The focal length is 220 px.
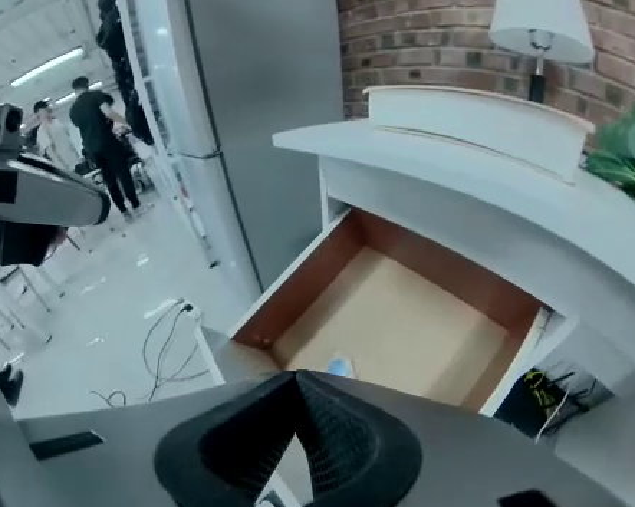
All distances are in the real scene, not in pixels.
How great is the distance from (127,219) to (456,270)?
275.5cm

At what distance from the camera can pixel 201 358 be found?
0.755 meters

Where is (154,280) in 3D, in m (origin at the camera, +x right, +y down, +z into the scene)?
(-0.994, 0.161, 1.120)

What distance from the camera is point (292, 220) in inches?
31.80

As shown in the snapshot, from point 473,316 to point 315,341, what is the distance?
0.248 metres

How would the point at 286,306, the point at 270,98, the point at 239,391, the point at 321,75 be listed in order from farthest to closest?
the point at 321,75, the point at 270,98, the point at 286,306, the point at 239,391

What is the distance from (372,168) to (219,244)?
78.5 centimetres

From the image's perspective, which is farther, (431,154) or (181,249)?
(181,249)

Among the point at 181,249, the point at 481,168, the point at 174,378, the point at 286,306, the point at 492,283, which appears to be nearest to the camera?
the point at 481,168

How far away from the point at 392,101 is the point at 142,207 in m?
2.751

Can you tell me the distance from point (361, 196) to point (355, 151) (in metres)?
0.094

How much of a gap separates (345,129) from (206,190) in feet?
1.694

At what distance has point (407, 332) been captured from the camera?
0.989 ft

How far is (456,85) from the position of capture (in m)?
0.480

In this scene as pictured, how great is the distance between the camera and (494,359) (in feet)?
0.745

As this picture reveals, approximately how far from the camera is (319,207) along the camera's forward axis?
882 mm

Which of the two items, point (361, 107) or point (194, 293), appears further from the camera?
point (194, 293)

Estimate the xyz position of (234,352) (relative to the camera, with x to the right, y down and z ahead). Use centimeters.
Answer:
(-11.2, 13.6, 26.8)

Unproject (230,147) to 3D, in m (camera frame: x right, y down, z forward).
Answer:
(-0.232, -0.292, 0.533)

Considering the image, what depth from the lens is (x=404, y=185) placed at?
0.200 m

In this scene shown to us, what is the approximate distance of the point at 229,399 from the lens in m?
0.069

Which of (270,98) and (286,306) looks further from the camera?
(270,98)

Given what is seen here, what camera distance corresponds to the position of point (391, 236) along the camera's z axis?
34.9 centimetres
